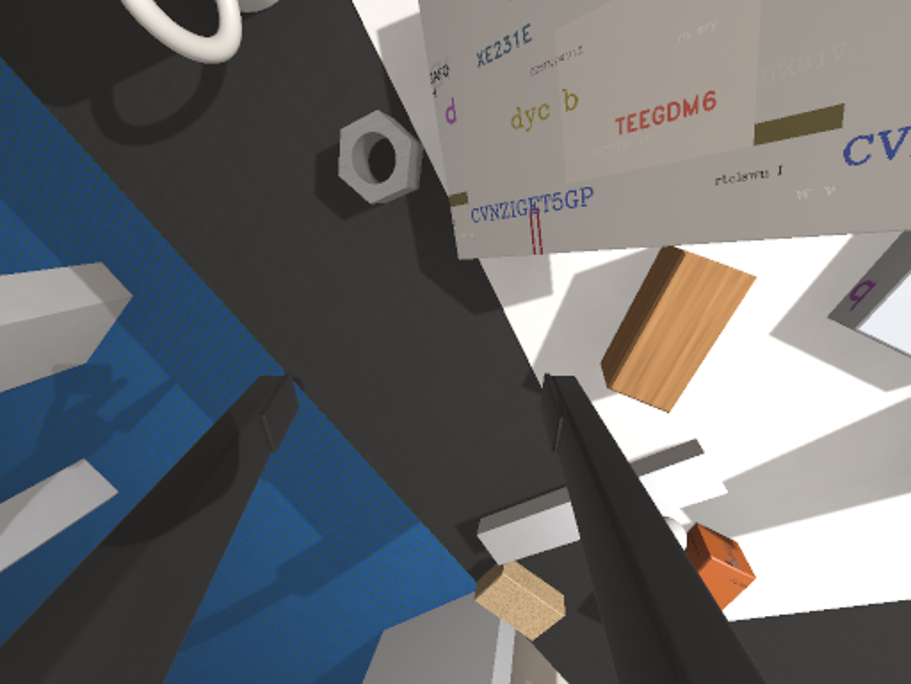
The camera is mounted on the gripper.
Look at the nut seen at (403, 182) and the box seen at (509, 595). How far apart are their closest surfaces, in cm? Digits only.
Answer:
25.9
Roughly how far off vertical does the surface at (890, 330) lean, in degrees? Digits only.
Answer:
90
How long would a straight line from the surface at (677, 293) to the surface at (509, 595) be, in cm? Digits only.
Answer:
23.9
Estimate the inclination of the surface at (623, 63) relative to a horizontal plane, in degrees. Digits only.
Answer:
32
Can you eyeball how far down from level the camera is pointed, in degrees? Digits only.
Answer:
67
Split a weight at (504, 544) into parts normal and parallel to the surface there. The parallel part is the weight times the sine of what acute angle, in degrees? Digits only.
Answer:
0
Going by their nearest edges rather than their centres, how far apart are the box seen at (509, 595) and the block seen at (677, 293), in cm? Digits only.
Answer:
16.6
